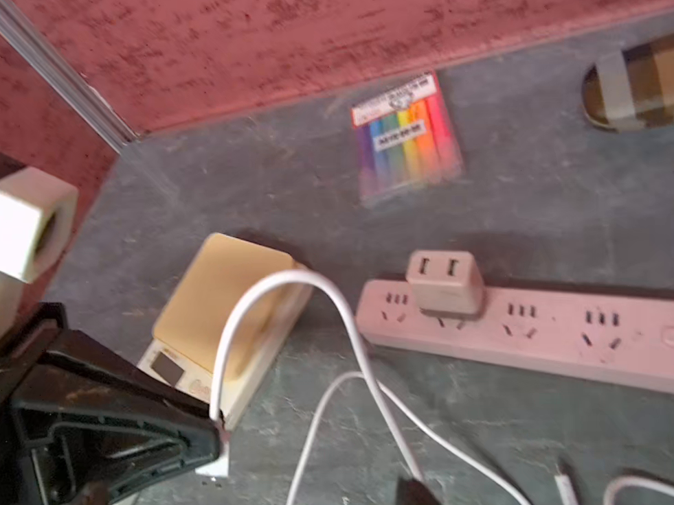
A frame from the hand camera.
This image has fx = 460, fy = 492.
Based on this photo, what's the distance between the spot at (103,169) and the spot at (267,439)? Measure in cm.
62.3 cm.
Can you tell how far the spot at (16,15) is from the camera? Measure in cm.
61.8 cm.
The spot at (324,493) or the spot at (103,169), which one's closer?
The spot at (324,493).
